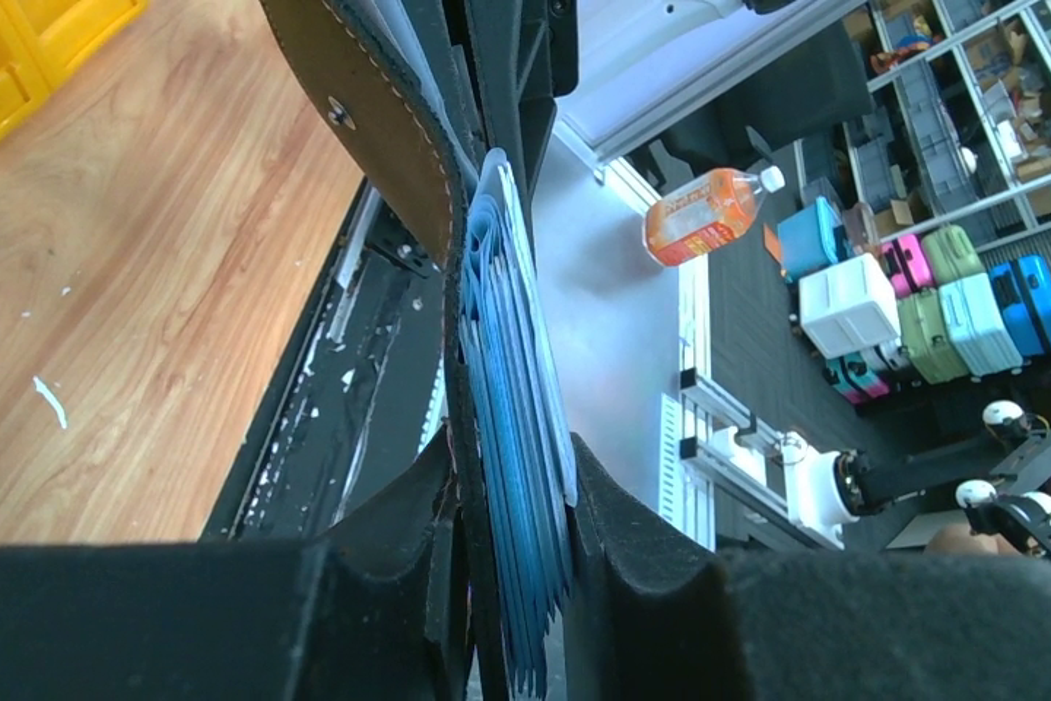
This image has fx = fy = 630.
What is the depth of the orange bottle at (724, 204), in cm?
84.9
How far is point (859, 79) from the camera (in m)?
2.332
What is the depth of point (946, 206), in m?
4.138
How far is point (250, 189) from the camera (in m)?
0.504
